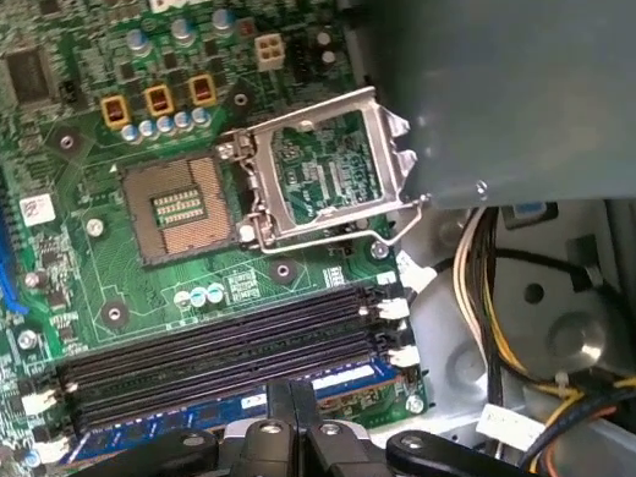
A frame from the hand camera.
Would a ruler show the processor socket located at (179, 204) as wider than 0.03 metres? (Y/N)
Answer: Y
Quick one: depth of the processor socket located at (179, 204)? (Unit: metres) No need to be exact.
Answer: 0.20
